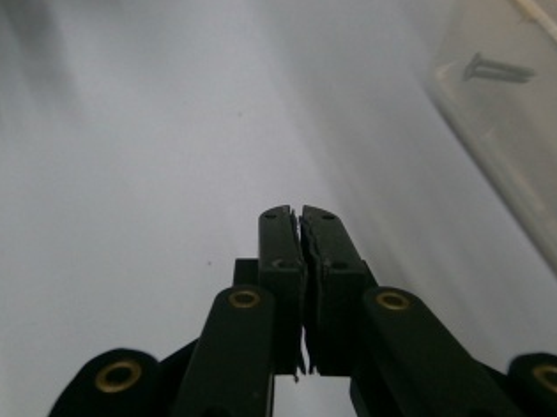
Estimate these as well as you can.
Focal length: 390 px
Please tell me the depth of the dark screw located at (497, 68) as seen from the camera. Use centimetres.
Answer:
18.8 centimetres
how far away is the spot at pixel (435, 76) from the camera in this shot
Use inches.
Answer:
7.4 inches
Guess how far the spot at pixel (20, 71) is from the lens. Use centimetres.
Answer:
20.0 centimetres
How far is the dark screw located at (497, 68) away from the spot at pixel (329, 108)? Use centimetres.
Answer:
8.2 centimetres
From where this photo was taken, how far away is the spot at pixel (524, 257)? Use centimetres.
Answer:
16.2 centimetres
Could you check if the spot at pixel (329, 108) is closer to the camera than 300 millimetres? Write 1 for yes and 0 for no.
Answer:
1
